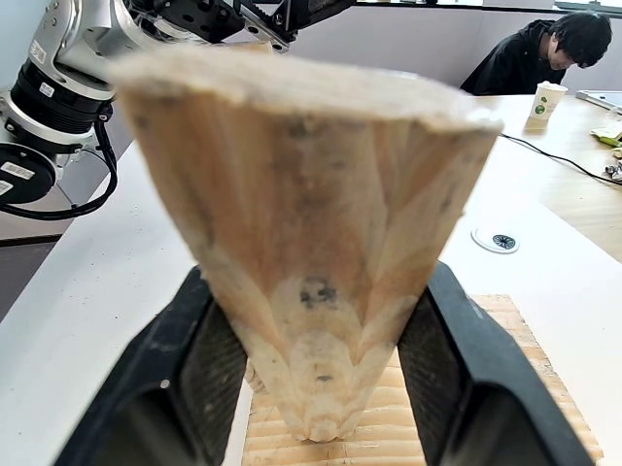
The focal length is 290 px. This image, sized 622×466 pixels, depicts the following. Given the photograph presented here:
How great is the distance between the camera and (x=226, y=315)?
0.212 ft

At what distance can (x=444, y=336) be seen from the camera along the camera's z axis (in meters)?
0.057

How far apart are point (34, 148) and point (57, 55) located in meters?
0.084

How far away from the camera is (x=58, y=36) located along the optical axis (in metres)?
0.214

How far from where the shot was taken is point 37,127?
24.5 centimetres

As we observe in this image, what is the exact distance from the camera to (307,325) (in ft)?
0.207

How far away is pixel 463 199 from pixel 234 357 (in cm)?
5.9

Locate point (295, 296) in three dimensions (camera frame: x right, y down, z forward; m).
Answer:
(-0.004, 0.011, 0.058)

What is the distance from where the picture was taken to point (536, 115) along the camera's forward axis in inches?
32.10

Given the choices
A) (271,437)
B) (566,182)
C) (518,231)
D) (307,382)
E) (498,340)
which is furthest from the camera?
(566,182)

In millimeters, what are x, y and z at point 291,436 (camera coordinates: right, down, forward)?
(-10, 72, 108)

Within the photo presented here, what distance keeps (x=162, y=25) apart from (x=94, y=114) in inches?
4.07

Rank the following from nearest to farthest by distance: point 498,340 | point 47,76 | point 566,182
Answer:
point 498,340 → point 47,76 → point 566,182

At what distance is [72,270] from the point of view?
34.6 cm

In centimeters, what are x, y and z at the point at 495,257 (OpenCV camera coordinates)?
(22.6, 2.3, 37.8)

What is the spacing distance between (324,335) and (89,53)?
28.7cm

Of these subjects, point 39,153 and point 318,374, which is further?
point 39,153

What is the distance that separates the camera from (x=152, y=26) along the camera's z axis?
222 mm

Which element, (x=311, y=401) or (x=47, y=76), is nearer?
(x=311, y=401)

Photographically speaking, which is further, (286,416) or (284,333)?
(286,416)

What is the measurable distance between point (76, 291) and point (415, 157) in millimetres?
396

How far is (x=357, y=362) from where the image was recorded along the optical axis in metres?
0.073

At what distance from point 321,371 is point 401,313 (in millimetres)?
26
